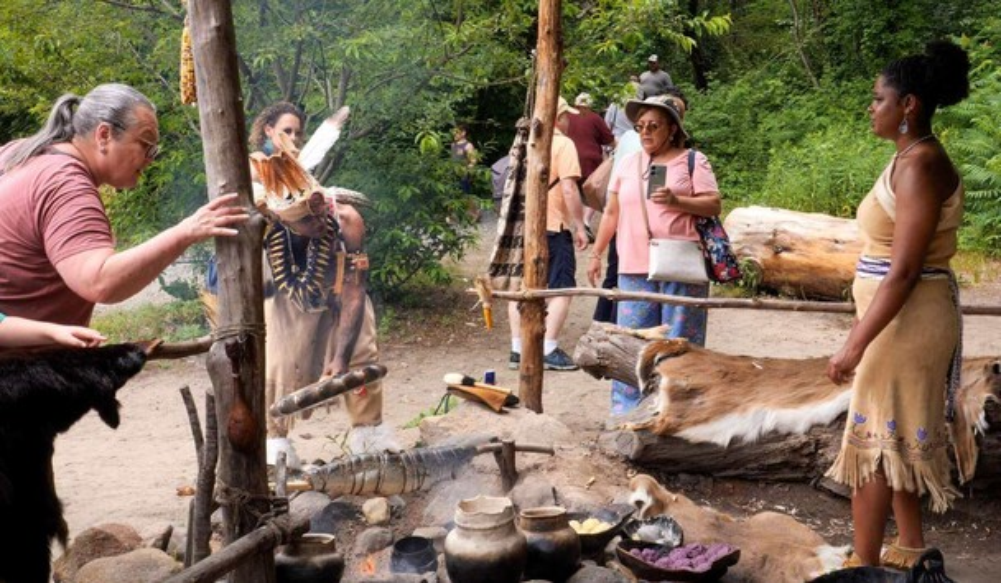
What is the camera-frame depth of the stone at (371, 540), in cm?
492.6
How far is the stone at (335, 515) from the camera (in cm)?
516.4
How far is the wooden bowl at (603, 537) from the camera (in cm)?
481.4
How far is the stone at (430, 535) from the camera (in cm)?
481.6
